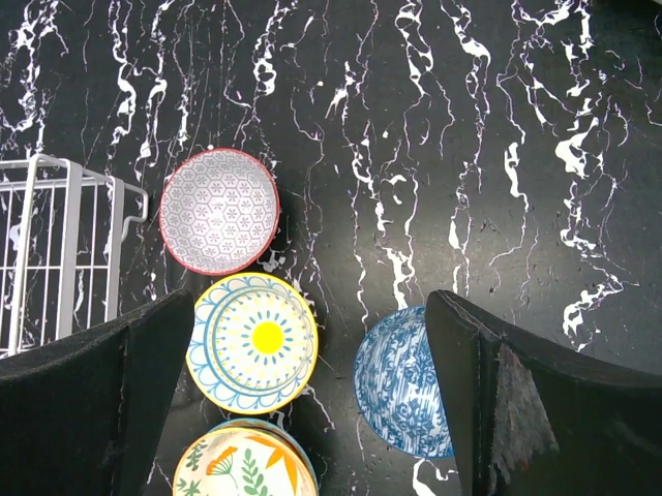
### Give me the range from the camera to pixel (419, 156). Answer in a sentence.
The camera is separated from pixel (419, 156) by 397mm.

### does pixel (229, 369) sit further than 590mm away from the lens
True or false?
false

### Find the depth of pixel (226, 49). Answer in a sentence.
Along the camera's viewing axis, pixel (226, 49) is 451mm out.

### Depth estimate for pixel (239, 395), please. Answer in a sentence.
The depth of pixel (239, 395) is 362mm.

